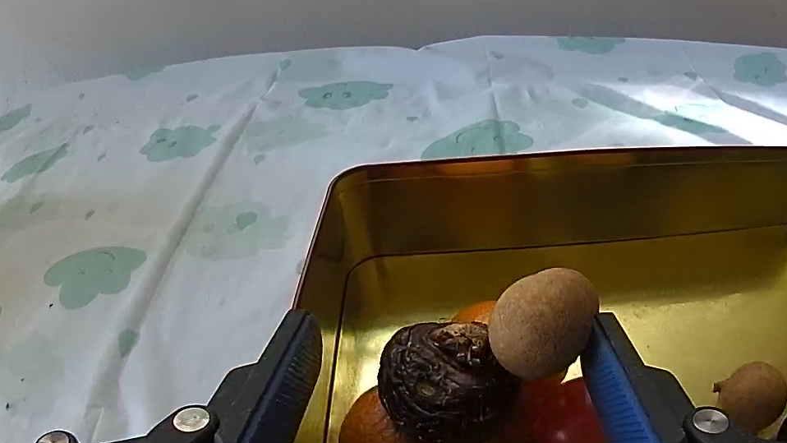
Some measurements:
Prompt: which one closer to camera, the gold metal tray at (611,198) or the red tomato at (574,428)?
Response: The red tomato

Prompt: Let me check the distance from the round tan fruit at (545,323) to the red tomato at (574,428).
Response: 4.8 centimeters

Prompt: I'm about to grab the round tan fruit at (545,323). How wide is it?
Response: 2.2 centimeters

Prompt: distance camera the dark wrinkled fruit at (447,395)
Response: 11.0 centimeters

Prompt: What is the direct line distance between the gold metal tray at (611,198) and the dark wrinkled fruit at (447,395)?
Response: 12.3 centimeters

